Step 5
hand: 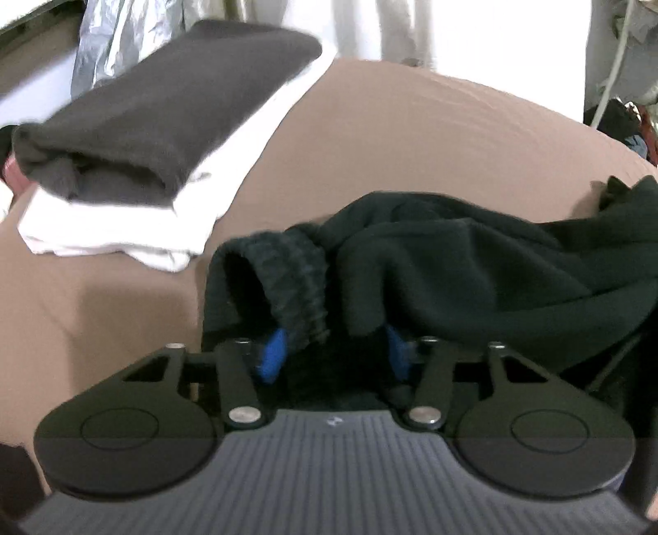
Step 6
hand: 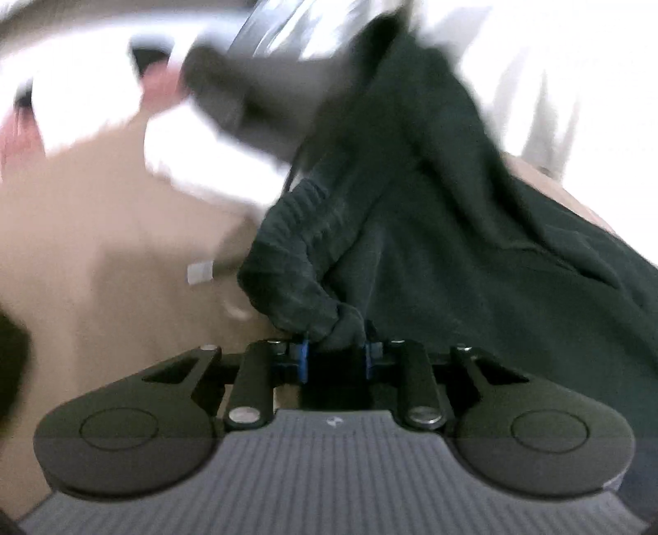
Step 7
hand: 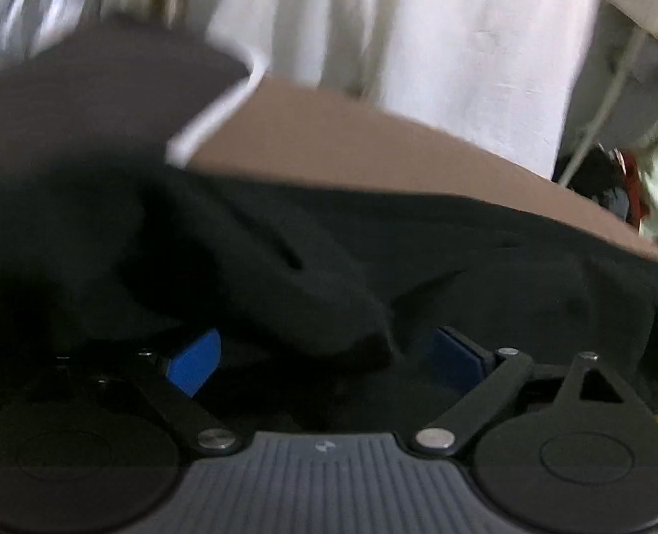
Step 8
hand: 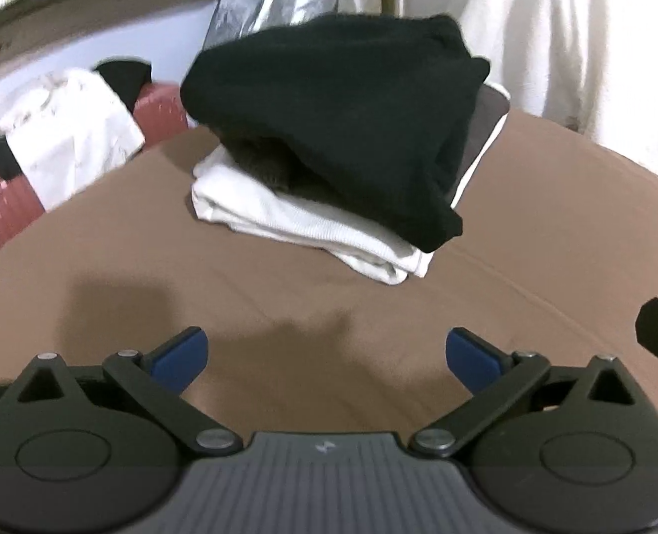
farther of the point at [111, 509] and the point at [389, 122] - The point at [389, 122].
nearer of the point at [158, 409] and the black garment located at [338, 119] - The point at [158, 409].
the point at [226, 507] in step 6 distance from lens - 1.6 inches.
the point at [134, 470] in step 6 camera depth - 1.7 inches.
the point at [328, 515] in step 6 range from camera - 1.6 inches.
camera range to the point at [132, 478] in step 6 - 1.6 inches.
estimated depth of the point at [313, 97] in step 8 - 11.5 inches.
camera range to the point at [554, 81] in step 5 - 15.6 inches.
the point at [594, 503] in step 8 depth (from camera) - 1.5 inches.
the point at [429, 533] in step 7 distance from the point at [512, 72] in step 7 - 27.1 inches.
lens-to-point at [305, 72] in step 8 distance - 11.6 inches.
